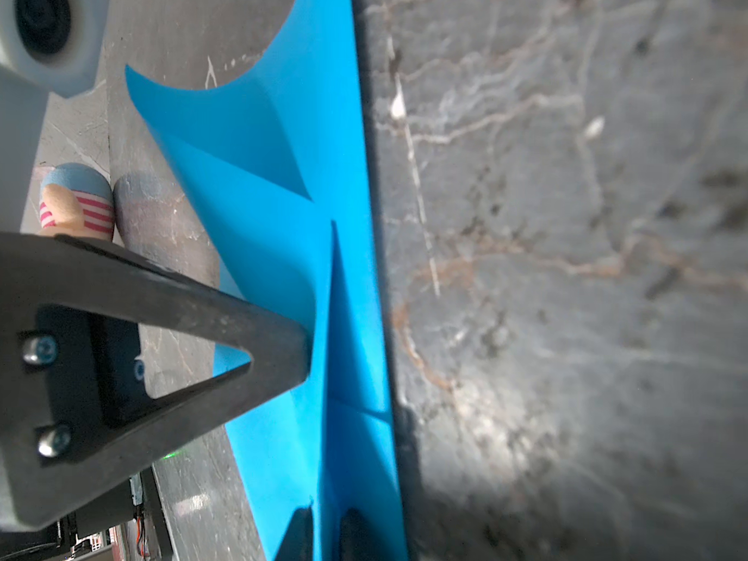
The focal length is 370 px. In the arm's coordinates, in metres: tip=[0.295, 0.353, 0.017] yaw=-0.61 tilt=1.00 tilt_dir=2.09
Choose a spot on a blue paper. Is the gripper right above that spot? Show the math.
Blue paper: pixel (323, 439)
Spot straight below the gripper: (325, 525)
Gap right in the image ≈ -0.002 m
Gap up in the image ≈ 0.020 m
Image right, in the arm's axes = (cos(yaw), sin(yaw)) = (cos(-0.61), sin(-0.61)) = (0.820, -0.573)
Image up, in the arm's axes = (-sin(yaw), cos(yaw)) = (0.573, 0.820)
Move = gap right × image right + gap up × image up = -0.002 × (0.820, -0.573) + 0.020 × (0.573, 0.820) = (0.010, 0.018) m
Target = tip + move = (0.295, 0.353) + (0.010, 0.018) = (0.305, 0.371) m
Length of the move = √(0.010² + 0.018²) = 0.021 m
Lined up (within 0.02 m)? 0.021 ≥ 0.02, so no
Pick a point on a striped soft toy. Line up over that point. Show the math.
Striped soft toy: pixel (76, 212)
Spot straight below the gripper: (325, 525)
Gap right in the image ≈ -0.398 m
Gap up in the image ≈ 0.124 m
Image right, in the arm's axes = (cos(yaw), sin(yaw)) = (cos(-0.61), sin(-0.61)) = (0.820, -0.573)
Image up, in the arm's axes = (-sin(yaw), cos(yaw)) = (0.573, 0.820)
Move = gap right × image right + gap up × image up = -0.398 × (0.820, -0.573) + 0.124 × (0.573, 0.820) = (-0.255, 0.330) m
Target = tip + move = (0.295, 0.353) + (-0.255, 0.330) = (0.040, 0.683) m
Length of the move = √((-0.255)² + 0.330²) = 0.417 m
Lined up already (within 0.02 m)? 0.417 ≥ 0.02, so no
